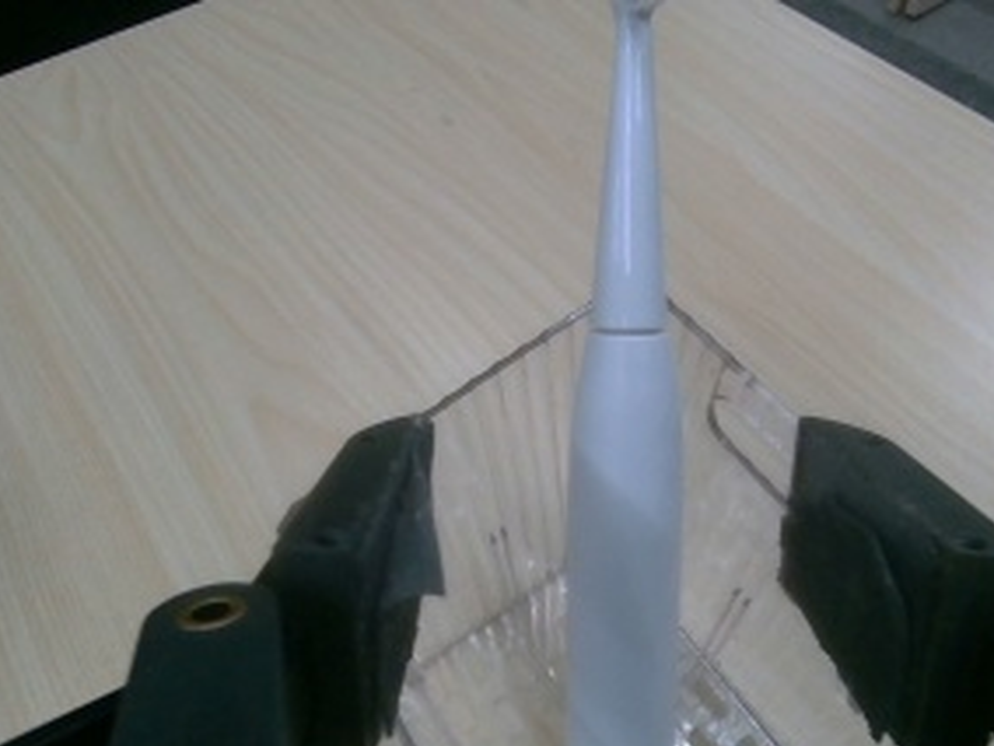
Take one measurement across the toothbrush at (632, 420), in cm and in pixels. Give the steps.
True size ~ 2.0 cm
Opposite edges: (575, 420), (680, 420)
Size in pixels = 680 - 575 = 105 px
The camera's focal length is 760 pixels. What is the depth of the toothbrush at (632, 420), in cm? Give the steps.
Depth = focal length * true size / size in pixels = 760 * 2.0 / 105 = 14.5 cm
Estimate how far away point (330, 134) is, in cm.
37.3
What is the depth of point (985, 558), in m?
0.070
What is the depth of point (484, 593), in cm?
22.1
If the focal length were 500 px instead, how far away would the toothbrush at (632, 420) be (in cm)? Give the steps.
Depth = focal length * true size / size in pixels = 500 * 2.0 / 105 = 9.5 cm
